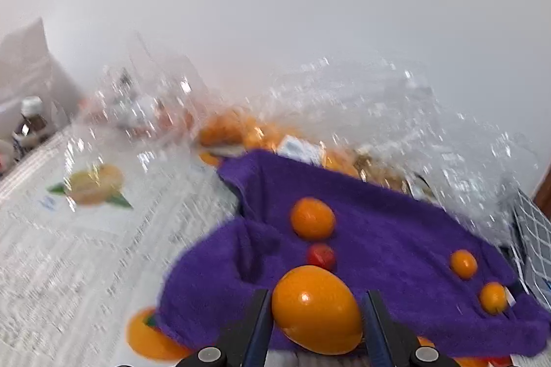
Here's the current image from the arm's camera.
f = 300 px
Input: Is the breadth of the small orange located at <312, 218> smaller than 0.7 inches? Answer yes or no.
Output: no
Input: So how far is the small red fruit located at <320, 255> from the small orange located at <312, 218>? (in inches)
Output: 1.6 inches
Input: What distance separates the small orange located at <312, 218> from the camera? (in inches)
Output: 10.4 inches
